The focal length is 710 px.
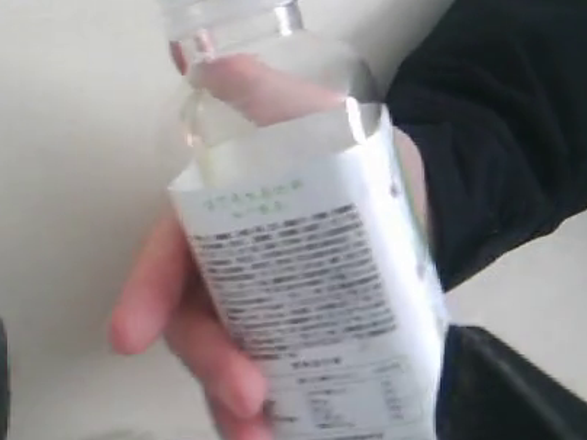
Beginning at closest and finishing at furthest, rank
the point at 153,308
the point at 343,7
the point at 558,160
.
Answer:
the point at 153,308 < the point at 558,160 < the point at 343,7

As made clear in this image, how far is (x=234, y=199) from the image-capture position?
0.17 meters

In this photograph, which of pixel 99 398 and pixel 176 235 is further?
pixel 99 398

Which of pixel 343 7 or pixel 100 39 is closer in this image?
pixel 100 39

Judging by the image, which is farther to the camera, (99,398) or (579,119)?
(579,119)

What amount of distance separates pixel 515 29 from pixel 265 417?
0.768 feet

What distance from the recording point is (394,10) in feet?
1.32

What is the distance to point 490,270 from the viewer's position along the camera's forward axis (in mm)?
455

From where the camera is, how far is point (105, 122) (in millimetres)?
293

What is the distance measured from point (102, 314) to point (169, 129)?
0.09 meters

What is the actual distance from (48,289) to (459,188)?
173 mm

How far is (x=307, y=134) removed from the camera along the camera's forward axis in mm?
166

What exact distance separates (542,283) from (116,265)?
303 mm

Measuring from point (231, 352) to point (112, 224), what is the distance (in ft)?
0.42

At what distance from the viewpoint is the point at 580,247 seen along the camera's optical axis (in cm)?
51.5

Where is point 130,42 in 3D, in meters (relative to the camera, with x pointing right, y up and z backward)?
(-0.070, 0.076, -0.299)

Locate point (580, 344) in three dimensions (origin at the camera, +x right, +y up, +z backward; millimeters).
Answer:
(194, -84, -517)

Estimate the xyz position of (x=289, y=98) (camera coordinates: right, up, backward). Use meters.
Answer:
(-0.001, 0.029, -0.168)

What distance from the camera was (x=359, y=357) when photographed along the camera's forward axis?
0.18m

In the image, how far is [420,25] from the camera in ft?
1.36

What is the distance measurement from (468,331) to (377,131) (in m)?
0.07

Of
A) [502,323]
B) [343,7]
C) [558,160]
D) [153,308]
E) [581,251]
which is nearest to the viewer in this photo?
[153,308]

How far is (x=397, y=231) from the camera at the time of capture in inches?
6.83
